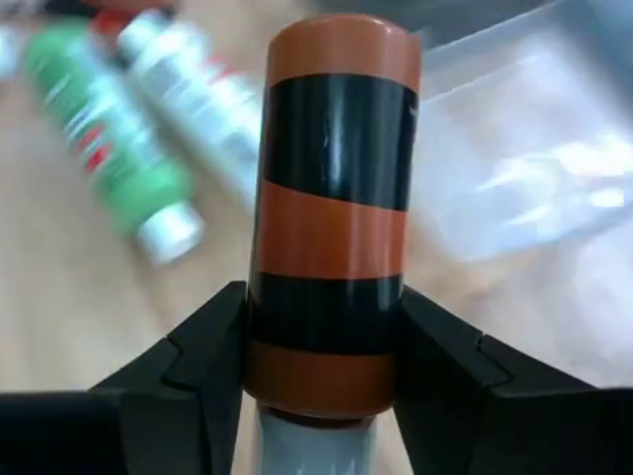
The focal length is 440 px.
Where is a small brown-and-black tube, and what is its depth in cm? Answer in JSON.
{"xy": [343, 58], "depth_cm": 8.3}
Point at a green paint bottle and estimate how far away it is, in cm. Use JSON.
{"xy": [138, 179], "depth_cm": 24.9}
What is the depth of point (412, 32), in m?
0.357
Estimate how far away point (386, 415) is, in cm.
26.4
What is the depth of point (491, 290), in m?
0.290
